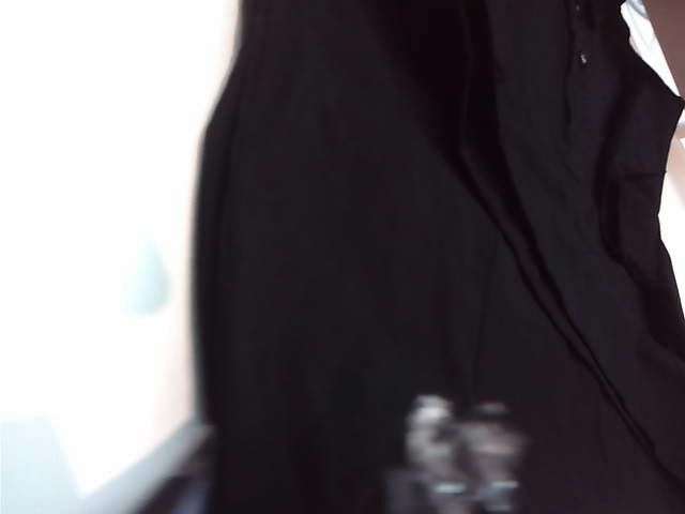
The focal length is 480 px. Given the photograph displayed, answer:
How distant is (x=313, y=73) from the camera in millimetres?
148

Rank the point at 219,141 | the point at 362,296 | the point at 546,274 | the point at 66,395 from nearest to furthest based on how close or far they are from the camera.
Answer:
1. the point at 66,395
2. the point at 219,141
3. the point at 362,296
4. the point at 546,274

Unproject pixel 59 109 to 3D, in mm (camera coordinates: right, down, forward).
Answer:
(-57, -29, 95)

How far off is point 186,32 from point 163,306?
66mm

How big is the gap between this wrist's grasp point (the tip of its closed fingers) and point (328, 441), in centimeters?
4.3

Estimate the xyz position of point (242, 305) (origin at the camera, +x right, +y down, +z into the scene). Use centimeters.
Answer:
(-2.7, 1.2, 12.0)

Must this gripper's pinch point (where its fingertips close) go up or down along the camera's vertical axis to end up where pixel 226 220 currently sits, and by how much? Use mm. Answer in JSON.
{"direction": "up", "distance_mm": 47}

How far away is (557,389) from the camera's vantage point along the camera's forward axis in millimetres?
256

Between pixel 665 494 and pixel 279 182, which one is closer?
pixel 279 182

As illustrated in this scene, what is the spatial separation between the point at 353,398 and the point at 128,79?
0.102 meters

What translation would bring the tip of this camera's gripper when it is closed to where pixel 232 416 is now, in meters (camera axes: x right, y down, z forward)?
(-0.019, -0.001, 0.021)

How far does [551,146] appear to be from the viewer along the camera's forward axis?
0.290m

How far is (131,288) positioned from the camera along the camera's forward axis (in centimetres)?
10.2

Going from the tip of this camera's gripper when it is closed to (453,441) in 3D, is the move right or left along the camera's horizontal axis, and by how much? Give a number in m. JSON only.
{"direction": "right", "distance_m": 0.047}

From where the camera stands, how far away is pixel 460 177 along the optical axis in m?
0.205

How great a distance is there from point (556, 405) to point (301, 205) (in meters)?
0.189

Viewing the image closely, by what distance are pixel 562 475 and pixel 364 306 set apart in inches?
6.82

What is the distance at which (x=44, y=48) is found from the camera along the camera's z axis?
9.4 centimetres

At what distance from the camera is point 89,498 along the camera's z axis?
9.2 cm

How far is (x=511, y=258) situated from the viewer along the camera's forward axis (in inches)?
9.07

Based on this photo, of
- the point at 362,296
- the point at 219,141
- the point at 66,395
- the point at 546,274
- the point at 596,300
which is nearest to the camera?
the point at 66,395

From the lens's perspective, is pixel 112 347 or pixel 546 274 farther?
pixel 546 274

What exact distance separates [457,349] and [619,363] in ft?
0.685

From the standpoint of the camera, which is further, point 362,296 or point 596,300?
point 596,300

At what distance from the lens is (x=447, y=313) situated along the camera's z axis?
0.186 metres

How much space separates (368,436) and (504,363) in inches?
3.68

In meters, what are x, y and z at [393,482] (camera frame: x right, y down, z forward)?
(0.013, 0.071, 0.155)
